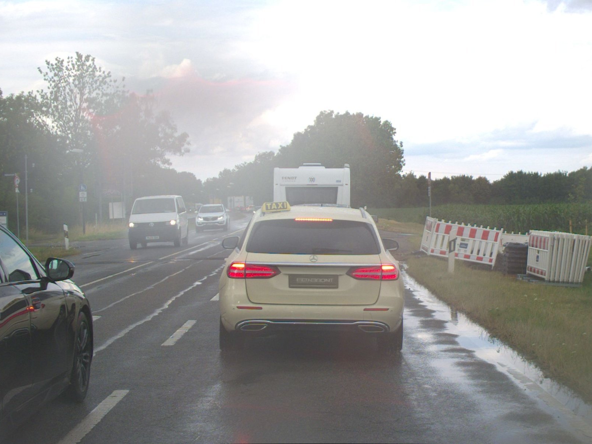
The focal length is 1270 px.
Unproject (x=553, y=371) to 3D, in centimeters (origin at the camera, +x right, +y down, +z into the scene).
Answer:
(231, 134, 1135)

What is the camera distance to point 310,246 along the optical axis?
463 inches

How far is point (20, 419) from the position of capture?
7358 millimetres

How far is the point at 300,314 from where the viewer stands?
11637 millimetres

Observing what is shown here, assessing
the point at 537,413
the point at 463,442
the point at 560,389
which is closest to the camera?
the point at 463,442

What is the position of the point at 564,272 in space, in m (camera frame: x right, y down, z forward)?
(5.70, 1.07, 26.84)

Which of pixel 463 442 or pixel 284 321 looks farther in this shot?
pixel 284 321

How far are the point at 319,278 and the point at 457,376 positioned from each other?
1.55 m

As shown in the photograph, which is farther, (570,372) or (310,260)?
(310,260)

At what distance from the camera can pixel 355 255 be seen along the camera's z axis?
11.9m

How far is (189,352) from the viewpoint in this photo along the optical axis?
12.3 meters

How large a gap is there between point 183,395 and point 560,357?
376 cm

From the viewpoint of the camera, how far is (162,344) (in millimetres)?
13660

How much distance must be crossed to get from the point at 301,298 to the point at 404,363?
1.18 m

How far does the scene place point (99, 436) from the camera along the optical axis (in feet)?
27.3

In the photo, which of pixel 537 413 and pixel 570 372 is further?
pixel 570 372

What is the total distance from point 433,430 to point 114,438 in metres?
2.09

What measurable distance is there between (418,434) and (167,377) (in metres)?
3.31

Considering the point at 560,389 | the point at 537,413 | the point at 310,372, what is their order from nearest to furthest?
the point at 537,413
the point at 560,389
the point at 310,372

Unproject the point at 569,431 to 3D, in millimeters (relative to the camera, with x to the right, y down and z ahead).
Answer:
(1841, 1405, 8523)

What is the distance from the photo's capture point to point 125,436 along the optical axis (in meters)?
8.27

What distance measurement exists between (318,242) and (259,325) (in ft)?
3.09

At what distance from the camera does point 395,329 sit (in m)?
11.7
